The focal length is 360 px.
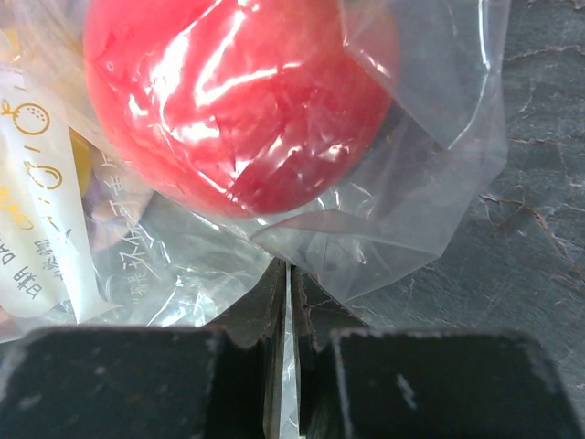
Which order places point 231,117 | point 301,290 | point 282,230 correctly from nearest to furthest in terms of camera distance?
1. point 231,117
2. point 301,290
3. point 282,230

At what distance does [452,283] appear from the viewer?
126mm

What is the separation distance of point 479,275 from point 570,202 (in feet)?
0.11

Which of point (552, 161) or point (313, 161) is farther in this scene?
point (552, 161)

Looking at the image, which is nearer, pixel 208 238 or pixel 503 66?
pixel 503 66

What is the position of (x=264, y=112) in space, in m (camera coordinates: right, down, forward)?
(-0.006, -0.025, 0.081)

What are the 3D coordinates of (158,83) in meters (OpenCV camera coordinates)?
(-0.032, -0.033, 0.085)

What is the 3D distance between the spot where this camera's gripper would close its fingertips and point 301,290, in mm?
46

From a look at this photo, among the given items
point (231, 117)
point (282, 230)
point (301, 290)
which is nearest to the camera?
point (231, 117)

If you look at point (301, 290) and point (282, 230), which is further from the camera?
point (282, 230)

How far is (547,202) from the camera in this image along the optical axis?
0.11 meters

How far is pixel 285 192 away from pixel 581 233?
9.2cm

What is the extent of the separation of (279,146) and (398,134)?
2.23 inches

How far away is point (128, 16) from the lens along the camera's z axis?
3.29 inches

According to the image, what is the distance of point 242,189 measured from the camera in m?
0.09

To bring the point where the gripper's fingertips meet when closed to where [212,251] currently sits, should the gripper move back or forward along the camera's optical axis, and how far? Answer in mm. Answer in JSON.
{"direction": "forward", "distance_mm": 21}

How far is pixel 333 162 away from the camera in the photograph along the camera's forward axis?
84 millimetres

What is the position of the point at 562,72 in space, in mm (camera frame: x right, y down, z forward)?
(78, -43, 102)

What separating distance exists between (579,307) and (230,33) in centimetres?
12.8

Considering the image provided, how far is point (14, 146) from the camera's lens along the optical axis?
0.12 m

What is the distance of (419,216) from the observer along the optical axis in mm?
127

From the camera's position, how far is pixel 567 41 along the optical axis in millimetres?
100

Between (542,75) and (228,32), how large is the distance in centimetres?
9.1

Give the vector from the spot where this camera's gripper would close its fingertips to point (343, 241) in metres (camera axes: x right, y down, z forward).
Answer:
(0.022, -0.008, -0.008)

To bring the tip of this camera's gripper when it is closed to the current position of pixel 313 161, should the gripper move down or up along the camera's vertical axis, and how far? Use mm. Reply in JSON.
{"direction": "up", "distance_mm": 31}

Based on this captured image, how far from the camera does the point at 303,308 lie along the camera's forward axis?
3.54 inches

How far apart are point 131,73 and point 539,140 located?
11.7cm
